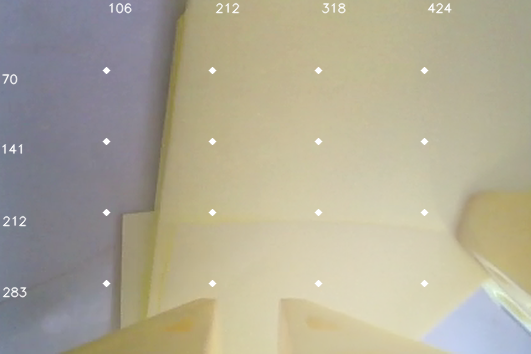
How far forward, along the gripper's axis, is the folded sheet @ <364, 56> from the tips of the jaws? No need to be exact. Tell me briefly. Roughly 7 cm ahead of the tips.
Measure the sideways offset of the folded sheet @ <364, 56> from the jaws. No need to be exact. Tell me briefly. Best guess: 3 cm to the right.
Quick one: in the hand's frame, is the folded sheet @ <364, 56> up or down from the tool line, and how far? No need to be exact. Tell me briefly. A correction of 3 cm up.
